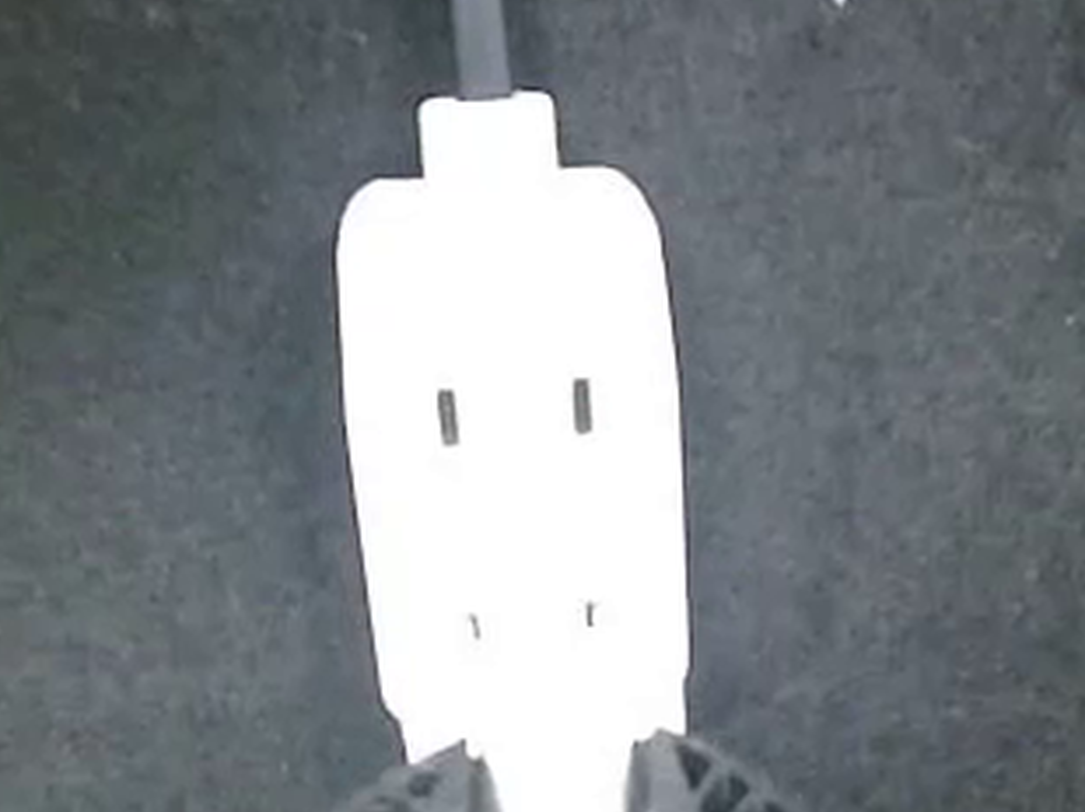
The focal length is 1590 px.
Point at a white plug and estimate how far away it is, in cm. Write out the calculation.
Position in the image: (505, 320)
Endpoints: (365, 568), (683, 549)
Size in the image = √((683 - 365)² + (568 - 549)²) = 319 px
True size ≈ 2.8 cm
Distance = focal length × true size / size in the image = 1590 × 2.8 / 319 = 14.0 cm
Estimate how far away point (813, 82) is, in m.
0.15
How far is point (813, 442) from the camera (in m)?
0.16
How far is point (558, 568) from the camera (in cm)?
13.7
